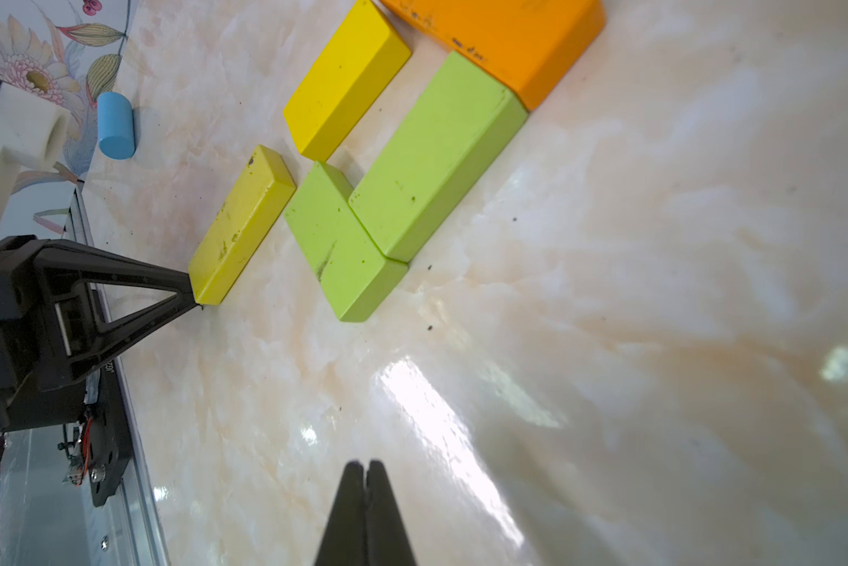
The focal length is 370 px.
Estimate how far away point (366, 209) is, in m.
0.14
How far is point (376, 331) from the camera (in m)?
0.14
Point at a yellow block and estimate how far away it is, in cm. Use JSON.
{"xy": [263, 189], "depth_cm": 18.3}
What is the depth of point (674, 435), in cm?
8.6
